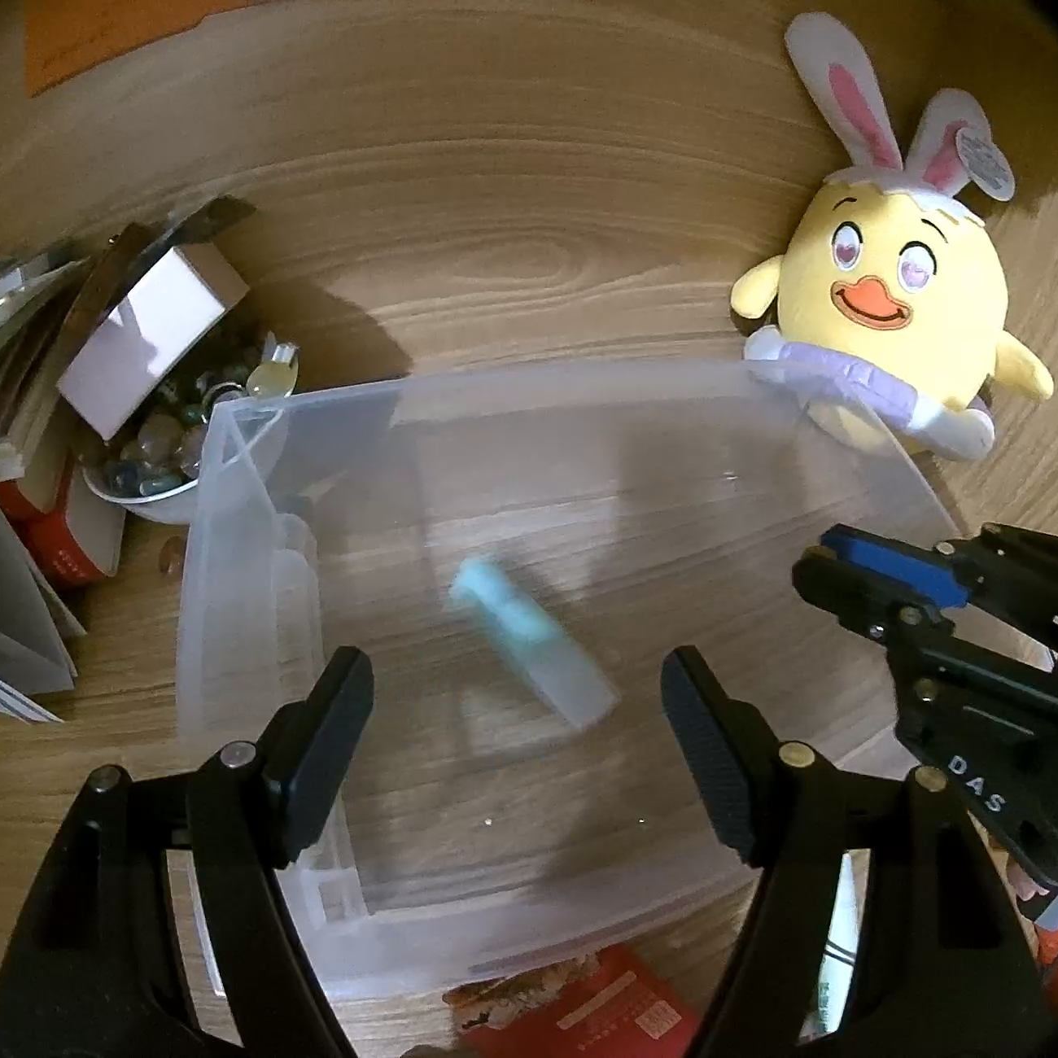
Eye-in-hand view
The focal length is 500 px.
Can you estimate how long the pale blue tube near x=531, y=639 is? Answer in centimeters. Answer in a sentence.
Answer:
The object referred to as the pale blue tube near x=531, y=639 is roughly 8.0 centimeters long.
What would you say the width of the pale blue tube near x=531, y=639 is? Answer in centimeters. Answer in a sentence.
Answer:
The true width of the pale blue tube near x=531, y=639 is 2.5 centimeters.
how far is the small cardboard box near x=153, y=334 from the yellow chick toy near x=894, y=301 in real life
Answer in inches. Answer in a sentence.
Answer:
The Euclidean distance from the yellow chick toy near x=894, y=301 to the small cardboard box near x=153, y=334 measures 13.0 inches.
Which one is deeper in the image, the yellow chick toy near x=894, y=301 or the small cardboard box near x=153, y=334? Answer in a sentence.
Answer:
In terms of distance to the camera, between the small cardboard box near x=153, y=334 and the yellow chick toy near x=894, y=301 the larger belongs to the yellow chick toy.
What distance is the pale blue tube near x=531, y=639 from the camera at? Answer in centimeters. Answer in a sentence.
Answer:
Seen from the camera, the pale blue tube near x=531, y=639 lies at a depth of 18.5 centimeters.
